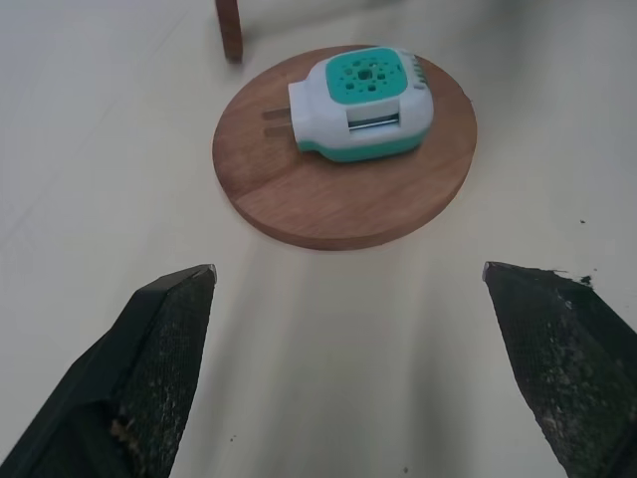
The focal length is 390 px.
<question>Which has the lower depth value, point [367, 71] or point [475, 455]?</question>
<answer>Should be point [475, 455].</answer>
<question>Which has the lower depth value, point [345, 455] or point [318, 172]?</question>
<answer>Should be point [345, 455].</answer>
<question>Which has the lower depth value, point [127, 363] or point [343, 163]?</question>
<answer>Should be point [127, 363].</answer>
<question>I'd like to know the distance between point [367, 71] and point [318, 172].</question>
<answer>Around 5.3 centimeters, point to point.</answer>
